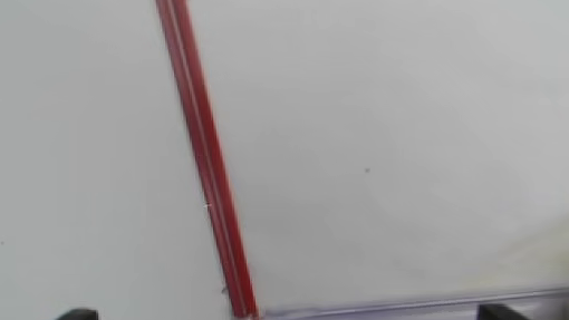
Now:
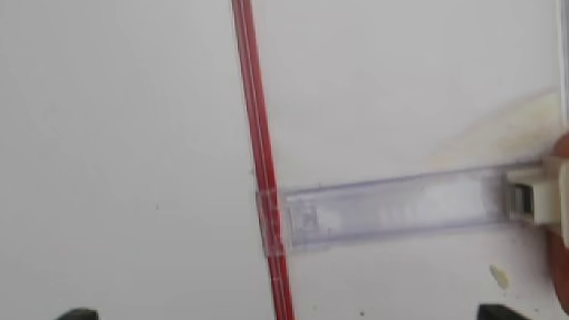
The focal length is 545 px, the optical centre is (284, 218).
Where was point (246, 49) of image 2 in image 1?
[201, 140]
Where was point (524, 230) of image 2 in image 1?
out of view
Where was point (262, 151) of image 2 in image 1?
[235, 271]
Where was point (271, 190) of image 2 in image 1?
[251, 318]
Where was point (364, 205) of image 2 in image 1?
out of view
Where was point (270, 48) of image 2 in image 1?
[237, 139]
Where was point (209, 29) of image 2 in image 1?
[145, 113]
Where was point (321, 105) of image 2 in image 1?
[314, 213]
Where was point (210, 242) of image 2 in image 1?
out of view
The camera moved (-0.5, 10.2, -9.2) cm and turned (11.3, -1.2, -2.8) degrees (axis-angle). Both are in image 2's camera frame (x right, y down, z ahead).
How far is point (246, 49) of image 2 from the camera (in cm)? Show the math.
Match in image 1: (201, 140)
Lens distortion: small
With the camera's turn undone = (201, 140) rotated by (-11.3, 1.2, 2.8) degrees = (215, 244)
Disparity in y = 244 - 49 = 195 px
Pixels from centre = 244 - 218 = 26 px
Depth = (focal length × move down - pixels from centre × move ahead) / disparity = (545 × 10.2 - 26 × (-9.2)) / 195 = (5559 - (-239.2)) / 195 = 5798.2 / 195 = 29.7 cm
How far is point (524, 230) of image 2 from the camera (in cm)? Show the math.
Match in image 1: out of view, so can't triangulate
Estimated depth ≈ 29.8 cm
